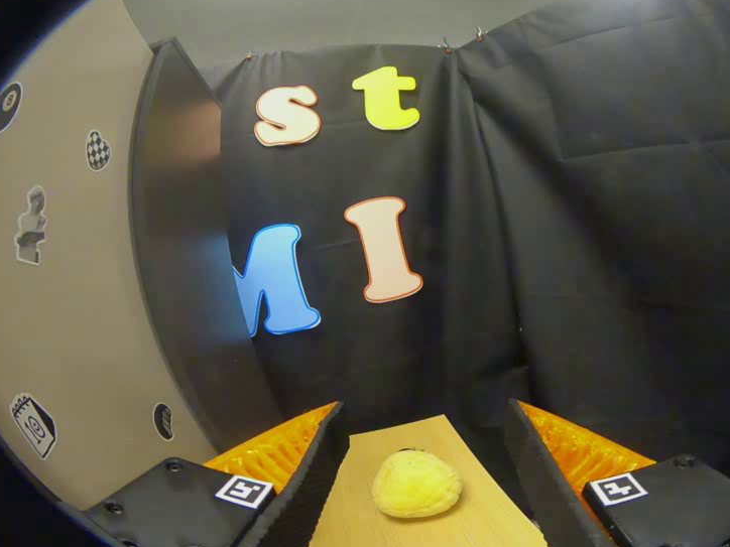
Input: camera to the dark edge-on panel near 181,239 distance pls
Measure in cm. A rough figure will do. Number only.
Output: 41
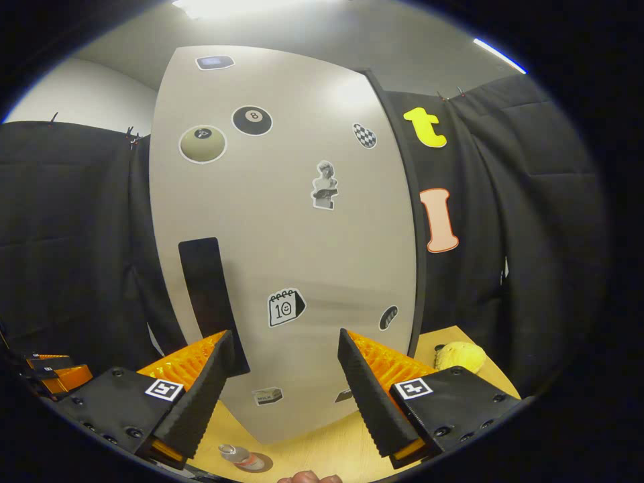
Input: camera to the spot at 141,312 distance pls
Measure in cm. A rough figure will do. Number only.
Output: 64
